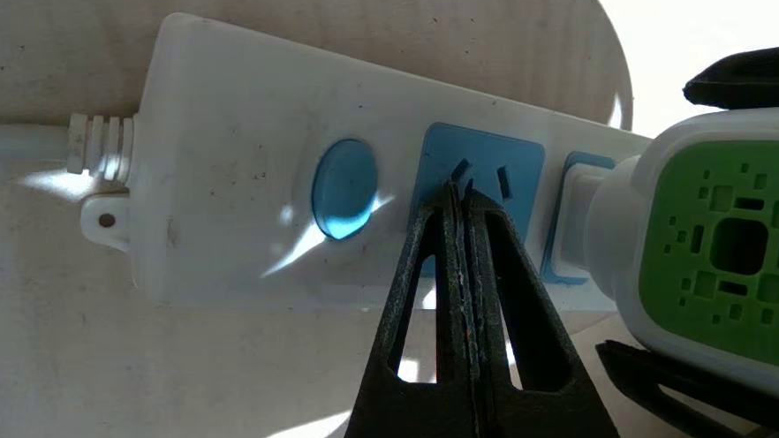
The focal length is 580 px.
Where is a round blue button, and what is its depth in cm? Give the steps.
Location: (345, 180)
Edge pixels: (344, 139), (344, 237)
Apparent size = 237 - 139 = 98 px
True size: about 2.2 cm
Distance from the camera = focal length * true size / apparent size = 580 * 2.2 / 98 = 13.0 cm
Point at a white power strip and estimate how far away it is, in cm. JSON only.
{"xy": [254, 99], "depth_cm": 10.7}
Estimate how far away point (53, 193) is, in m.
0.10
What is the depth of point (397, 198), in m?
0.13
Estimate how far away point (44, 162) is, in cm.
10.1
